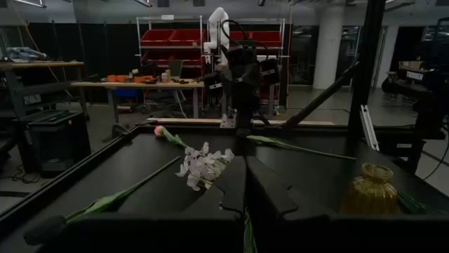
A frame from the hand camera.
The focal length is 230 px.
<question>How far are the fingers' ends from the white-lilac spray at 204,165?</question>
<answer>341 mm.</answer>
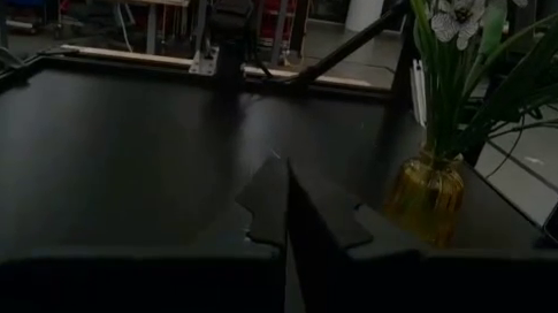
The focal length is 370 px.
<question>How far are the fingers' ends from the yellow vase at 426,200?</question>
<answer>247 mm.</answer>
